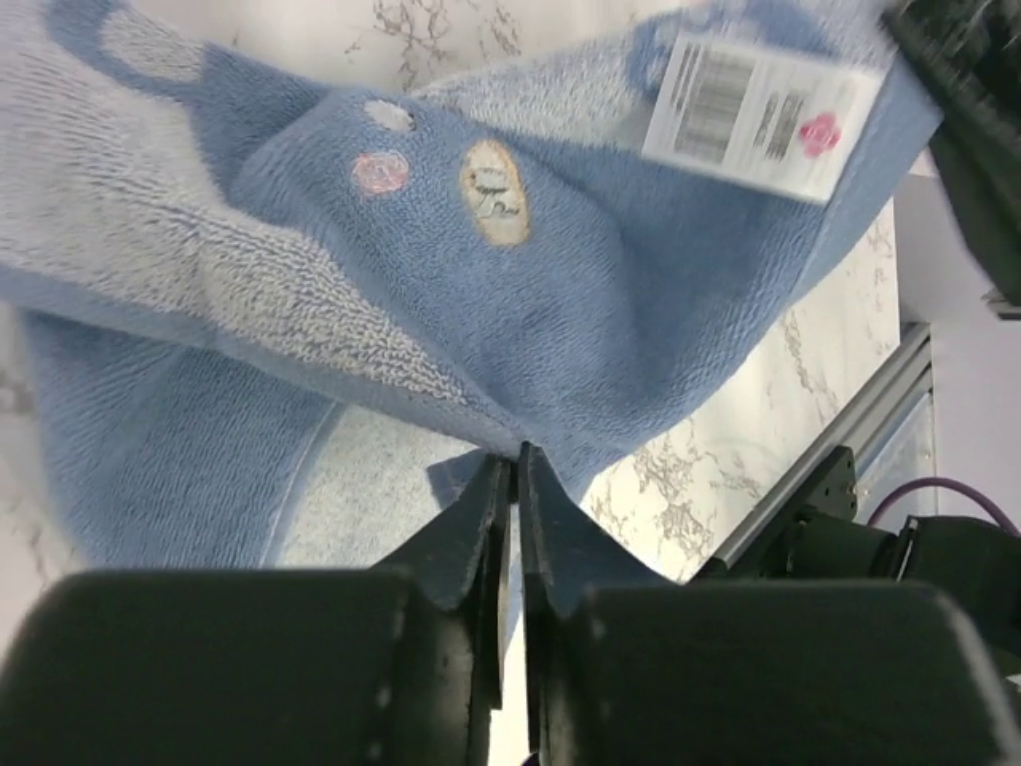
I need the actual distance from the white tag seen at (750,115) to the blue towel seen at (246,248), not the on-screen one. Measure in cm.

Roughly 12.4 centimetres.

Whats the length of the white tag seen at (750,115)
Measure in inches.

Roughly 1.9 inches.

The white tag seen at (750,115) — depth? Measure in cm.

Roughly 15.3 centimetres.

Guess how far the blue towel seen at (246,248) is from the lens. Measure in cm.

Roughly 13.7 centimetres.

